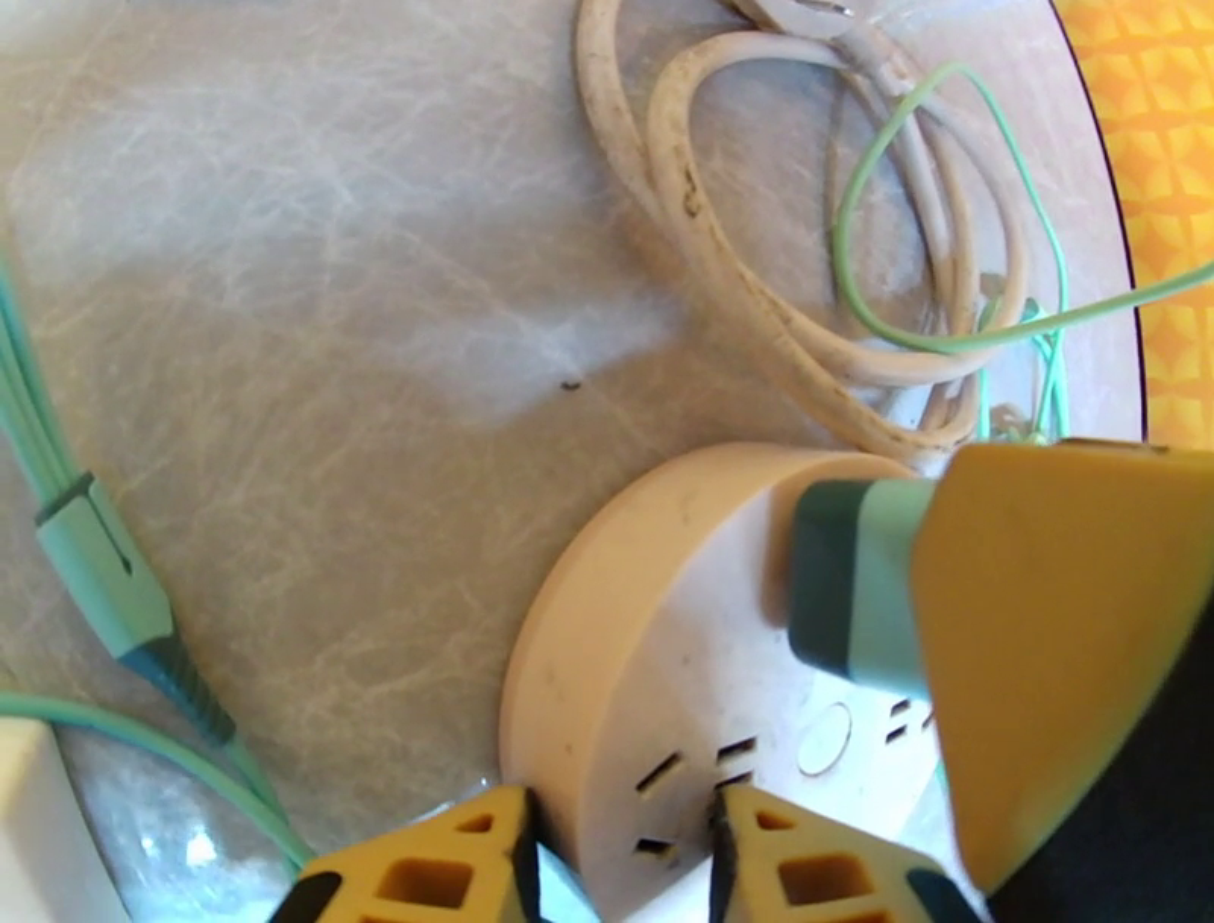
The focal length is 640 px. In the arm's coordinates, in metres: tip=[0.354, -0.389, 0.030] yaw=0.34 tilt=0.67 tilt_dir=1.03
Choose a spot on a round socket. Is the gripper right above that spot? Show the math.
Round socket: pixel (668, 638)
Going straight down, the gripper lands at: (628, 800)
Error right in the image ≈ 0.001 m
Error up in the image ≈ 0.029 m
Image right, in the arm's axes = (cos(yaw), sin(yaw)) = (cos(0.34), sin(0.34)) = (0.943, 0.333)
Image up, in the arm's axes = (-sin(yaw), cos(yaw)) = (-0.333, 0.943)
Move = error right · image right + error up · image up = 0.001 · (0.943, 0.333) + 0.029 · (-0.333, 0.943) = (-0.009, 0.028) m
Goal = tip + move = (0.354, -0.389) + (-0.009, 0.028) = (0.345, -0.361) m
Distance to move = √((-0.009)² + 0.028²) = 0.029 m
Lined up (within 0.02 m)? 0.029 ≥ 0.02, so no
